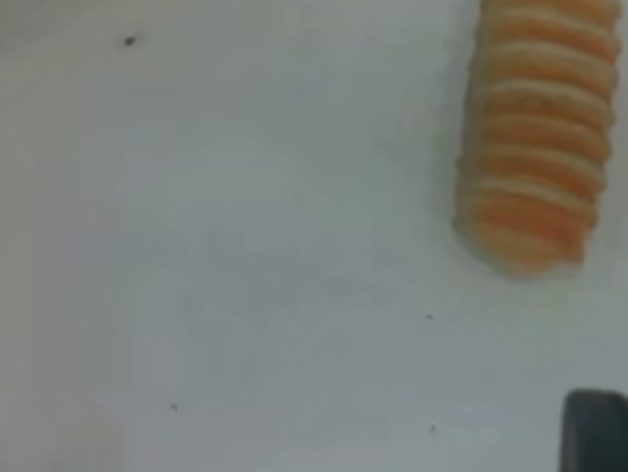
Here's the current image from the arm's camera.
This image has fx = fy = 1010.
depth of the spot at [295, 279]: 431 millimetres
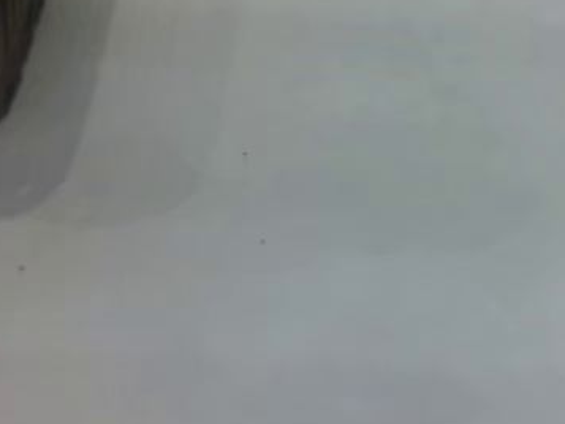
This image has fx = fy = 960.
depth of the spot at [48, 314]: 433 millimetres
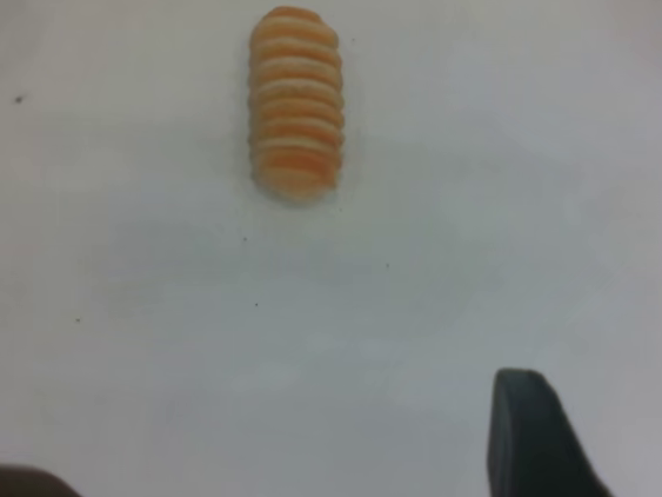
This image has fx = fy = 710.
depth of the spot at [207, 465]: 397 millimetres
